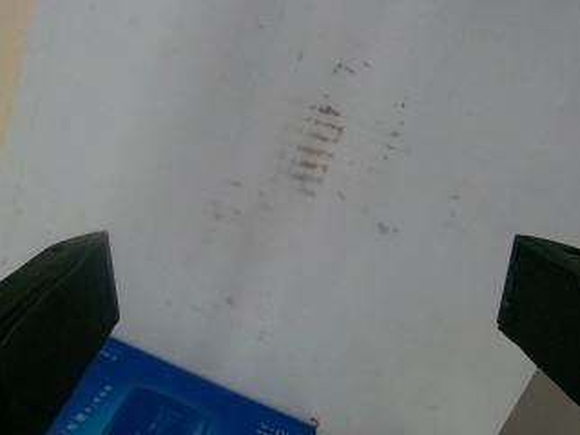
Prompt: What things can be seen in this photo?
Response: A white surface with dark smudges, part of a blue printed box, and two dark gripper fingers.

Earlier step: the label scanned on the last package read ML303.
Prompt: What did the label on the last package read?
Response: ML303

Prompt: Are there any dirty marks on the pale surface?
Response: Yes, there are.

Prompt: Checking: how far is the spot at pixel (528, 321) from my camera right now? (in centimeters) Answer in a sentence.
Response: The spot at pixel (528, 321) sits 8.6 centimeters from the camera.

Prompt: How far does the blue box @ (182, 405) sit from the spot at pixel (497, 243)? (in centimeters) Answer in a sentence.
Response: Going straight from the spot at pixel (497, 243) to the blue box @ (182, 405) covers 28.4 centimeters.

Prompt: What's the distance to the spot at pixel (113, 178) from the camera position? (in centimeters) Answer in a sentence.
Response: From the lens, the spot at pixel (113, 178) is about 33.6 centimeters away.

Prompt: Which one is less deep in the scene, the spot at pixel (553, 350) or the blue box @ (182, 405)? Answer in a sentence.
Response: In the depth comparison of the spot at pixel (553, 350) and the blue box @ (182, 405), the closer one is the spot at pixel (553, 350).

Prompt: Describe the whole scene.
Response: The camera looks at a white surface with brownish scuff marks near the middle, some of them in a row of short stripes. A dark gripper finger reaches in from each side, with nothing held between them. Part of a blue item with printing on it shows at the bottom left.

